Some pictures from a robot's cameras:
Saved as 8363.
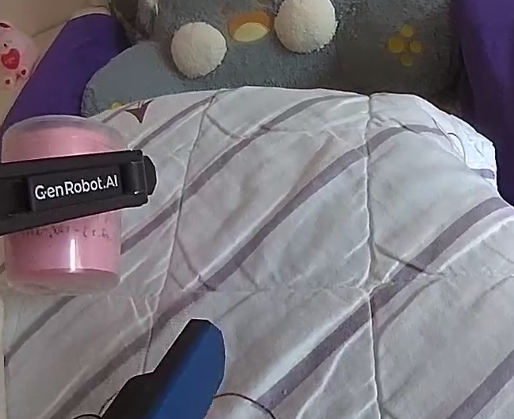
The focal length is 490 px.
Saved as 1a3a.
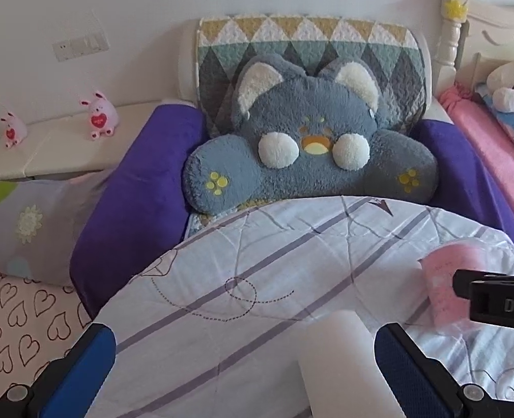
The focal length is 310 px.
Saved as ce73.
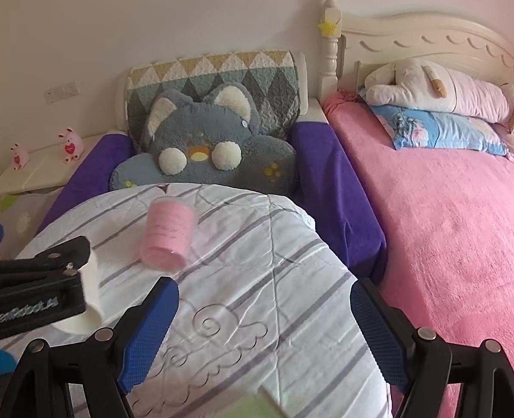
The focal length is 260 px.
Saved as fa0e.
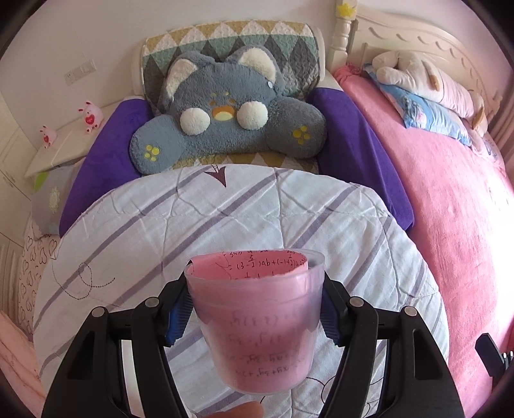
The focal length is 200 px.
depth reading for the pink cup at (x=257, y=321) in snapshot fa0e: 0.064 m.
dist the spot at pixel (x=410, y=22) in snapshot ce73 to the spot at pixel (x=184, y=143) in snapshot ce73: 1.077 m.
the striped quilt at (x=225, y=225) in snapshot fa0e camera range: 0.181 m.
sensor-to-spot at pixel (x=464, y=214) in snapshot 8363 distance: 0.213 m.
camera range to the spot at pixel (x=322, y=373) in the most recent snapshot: 0.115 m.
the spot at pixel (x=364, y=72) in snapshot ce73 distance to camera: 0.958 m.
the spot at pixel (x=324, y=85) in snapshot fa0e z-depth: 0.593 m.
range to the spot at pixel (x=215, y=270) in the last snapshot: 0.087 m.
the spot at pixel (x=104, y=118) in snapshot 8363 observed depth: 0.378 m.
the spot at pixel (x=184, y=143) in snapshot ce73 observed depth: 0.821 m.
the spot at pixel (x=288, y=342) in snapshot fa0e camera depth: 0.067 m.
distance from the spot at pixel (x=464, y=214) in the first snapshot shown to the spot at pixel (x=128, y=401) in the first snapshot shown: 0.177 m.
